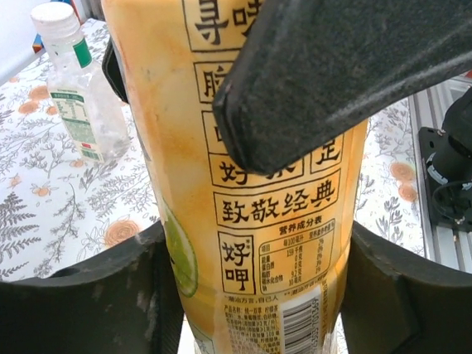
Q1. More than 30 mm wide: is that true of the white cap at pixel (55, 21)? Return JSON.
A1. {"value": true}

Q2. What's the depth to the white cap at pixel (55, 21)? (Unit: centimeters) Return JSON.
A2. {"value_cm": 31.4}

